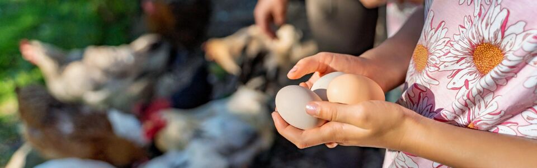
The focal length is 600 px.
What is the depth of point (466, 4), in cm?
56.5
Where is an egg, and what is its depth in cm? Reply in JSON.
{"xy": [353, 89], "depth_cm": 58.9}
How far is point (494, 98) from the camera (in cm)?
52.9
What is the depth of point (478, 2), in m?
0.551
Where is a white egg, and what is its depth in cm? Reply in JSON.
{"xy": [297, 106], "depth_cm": 60.0}
